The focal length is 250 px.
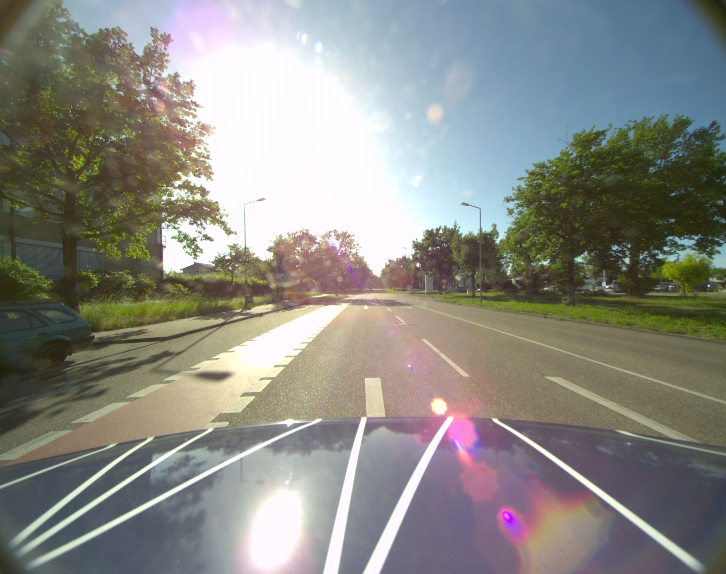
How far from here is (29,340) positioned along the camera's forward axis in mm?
5145

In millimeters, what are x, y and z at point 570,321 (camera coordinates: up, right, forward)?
(-1498, 9611, 11900)

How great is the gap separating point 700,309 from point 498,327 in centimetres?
1351

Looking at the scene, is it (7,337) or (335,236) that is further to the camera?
(335,236)

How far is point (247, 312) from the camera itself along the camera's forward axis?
1744 centimetres

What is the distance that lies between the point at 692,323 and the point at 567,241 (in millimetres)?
5654

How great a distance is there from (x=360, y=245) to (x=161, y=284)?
25122mm

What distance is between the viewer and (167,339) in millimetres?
8717

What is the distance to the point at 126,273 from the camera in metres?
21.5

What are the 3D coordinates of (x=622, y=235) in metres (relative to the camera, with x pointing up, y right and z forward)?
(2.58, 12.23, 12.07)

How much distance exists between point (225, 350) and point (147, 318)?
7561 millimetres

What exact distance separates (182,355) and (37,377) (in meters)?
2.49

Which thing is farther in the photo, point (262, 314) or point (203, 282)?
point (203, 282)

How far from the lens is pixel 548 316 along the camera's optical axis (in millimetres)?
13562

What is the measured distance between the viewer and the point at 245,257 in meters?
20.1

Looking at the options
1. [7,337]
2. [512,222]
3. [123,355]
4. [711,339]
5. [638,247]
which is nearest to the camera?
[7,337]

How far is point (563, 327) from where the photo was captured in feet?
35.2

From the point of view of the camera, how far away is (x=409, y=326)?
1050cm

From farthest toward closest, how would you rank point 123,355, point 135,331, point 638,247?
1. point 638,247
2. point 135,331
3. point 123,355

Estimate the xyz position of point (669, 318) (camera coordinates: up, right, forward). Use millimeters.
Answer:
(-1188, 12817, 10696)

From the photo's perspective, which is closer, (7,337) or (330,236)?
(7,337)

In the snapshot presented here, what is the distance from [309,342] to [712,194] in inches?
969

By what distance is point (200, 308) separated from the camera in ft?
50.0
